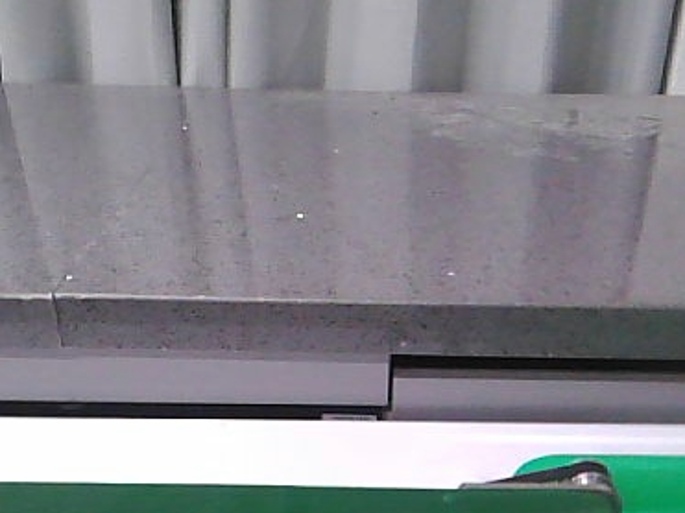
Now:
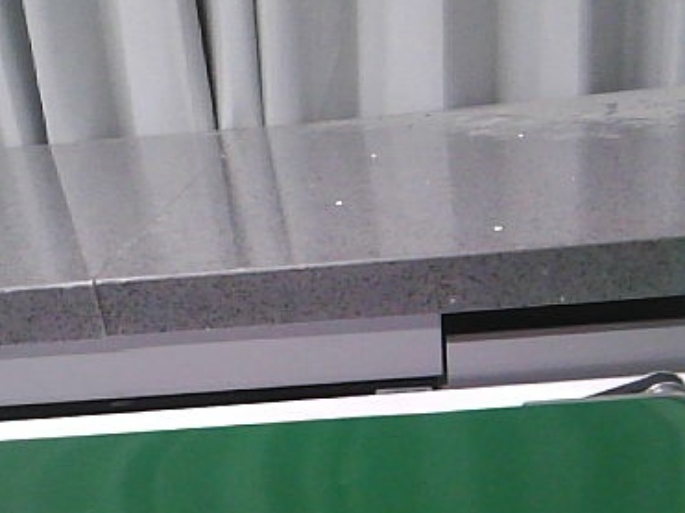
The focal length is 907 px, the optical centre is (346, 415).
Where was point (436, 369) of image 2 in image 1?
[382, 400]
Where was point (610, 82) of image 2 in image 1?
[574, 72]
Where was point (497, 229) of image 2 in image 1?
[451, 275]
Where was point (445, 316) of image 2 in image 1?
[395, 356]
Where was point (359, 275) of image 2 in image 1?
[316, 313]
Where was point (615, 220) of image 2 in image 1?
[563, 276]
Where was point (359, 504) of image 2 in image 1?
out of view
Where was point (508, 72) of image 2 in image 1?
[475, 59]
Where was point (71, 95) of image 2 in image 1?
[26, 34]
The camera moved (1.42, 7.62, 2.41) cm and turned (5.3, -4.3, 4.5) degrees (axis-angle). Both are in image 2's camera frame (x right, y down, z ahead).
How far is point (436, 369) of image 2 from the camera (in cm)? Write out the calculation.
In image 1: (382, 400)
Lens distortion: small
Without the rotation = (382, 400) rotated by (-5.3, 4.3, -4.5) degrees = (453, 479)
Disparity in y = 479 - 369 = 110 px
Pixels from centre = 479 - 415 = 64 px
Depth = (focal length * move down - pixels from centre * move ahead) / disparity = (907 * 7.62 - 64 * 2.41) / 110 = (6911.34 - 154.24) / 110 = 6757.1 / 110 = 61.4 cm
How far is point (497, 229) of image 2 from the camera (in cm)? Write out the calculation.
In image 1: (451, 275)
Lens distortion: small
Without the rotation = (451, 275) rotated by (-5.3, 4.3, -4.5) degrees = (511, 348)
Disparity in y = 348 - 229 = 119 px
Pixels from centre = 348 - 415 = -67 px
Depth = (focal length * move down - pixels from centre * move ahead) / disparity = (907 * 7.62 - (-67) * 2.41) / 119 = (6911.34 - (-161.47)) / 119 = 7072.81 / 119 = 59.4 cm
